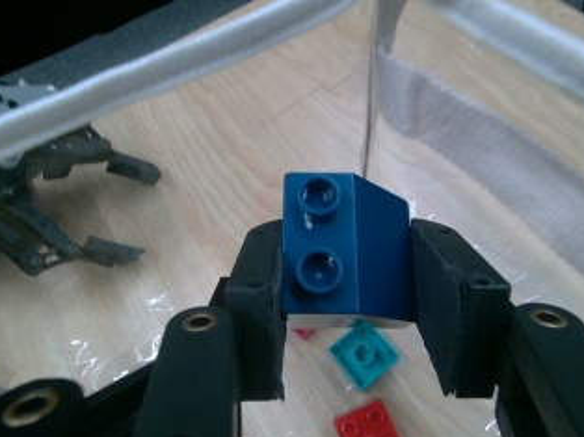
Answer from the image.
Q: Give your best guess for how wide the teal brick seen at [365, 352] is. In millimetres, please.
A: Somewhere near 33 mm.
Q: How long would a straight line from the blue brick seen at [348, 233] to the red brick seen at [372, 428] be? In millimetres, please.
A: Somewhere around 184 mm.
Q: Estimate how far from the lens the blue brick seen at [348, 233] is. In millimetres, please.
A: The depth is 91 mm.
